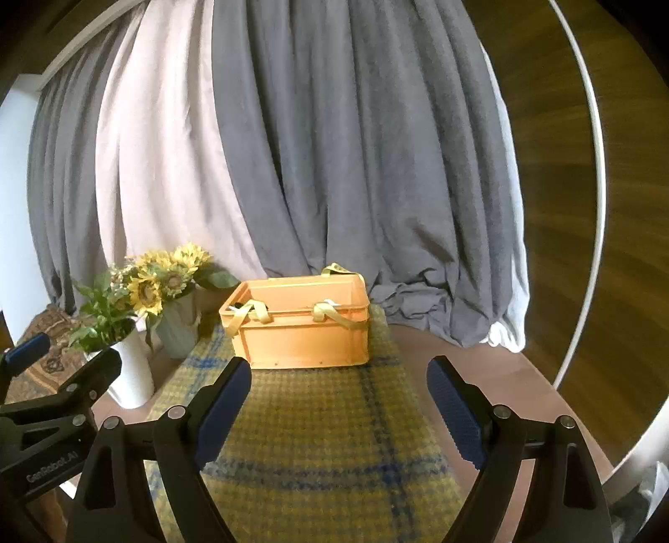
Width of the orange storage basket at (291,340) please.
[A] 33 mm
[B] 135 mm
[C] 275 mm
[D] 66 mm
[C]
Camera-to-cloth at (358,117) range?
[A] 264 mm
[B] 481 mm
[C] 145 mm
[B]
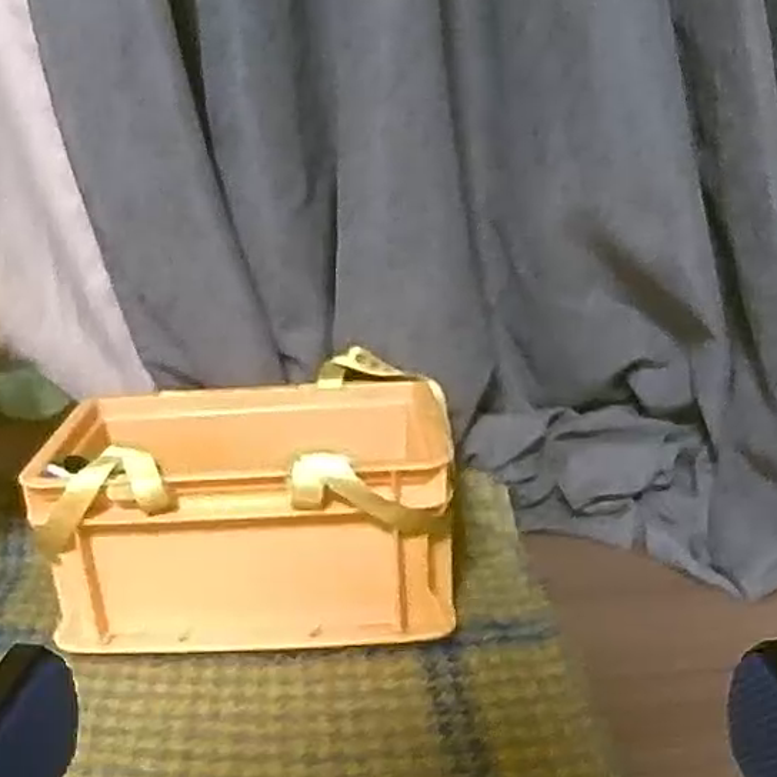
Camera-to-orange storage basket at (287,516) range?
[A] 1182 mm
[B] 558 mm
[B]
